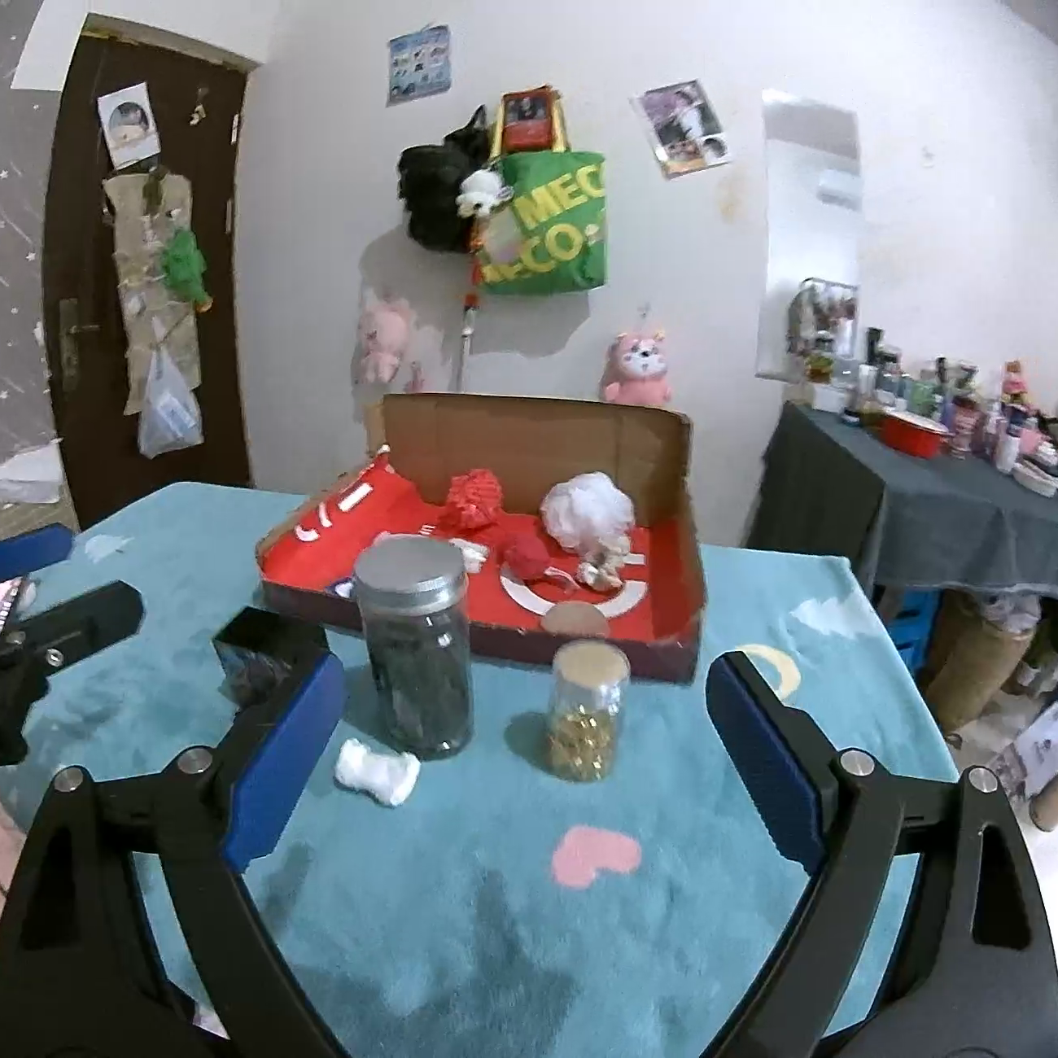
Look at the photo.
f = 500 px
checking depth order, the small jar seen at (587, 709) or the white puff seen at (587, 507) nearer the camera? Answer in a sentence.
Between the white puff seen at (587, 507) and the small jar seen at (587, 709), the nearer to the camera turns out to be the small jar.
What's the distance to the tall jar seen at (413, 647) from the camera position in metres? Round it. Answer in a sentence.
The camera's distance to the tall jar seen at (413, 647) comes out to 0.24 m.
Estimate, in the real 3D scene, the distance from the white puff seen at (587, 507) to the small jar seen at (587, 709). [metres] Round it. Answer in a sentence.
The Euclidean distance from the white puff seen at (587, 507) to the small jar seen at (587, 709) measures 0.27 m.
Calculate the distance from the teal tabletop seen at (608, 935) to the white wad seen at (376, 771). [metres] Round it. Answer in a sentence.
The distance of the teal tabletop seen at (608, 935) from the white wad seen at (376, 771) is about 0.15 m.
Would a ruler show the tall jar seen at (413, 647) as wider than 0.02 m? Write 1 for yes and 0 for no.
1
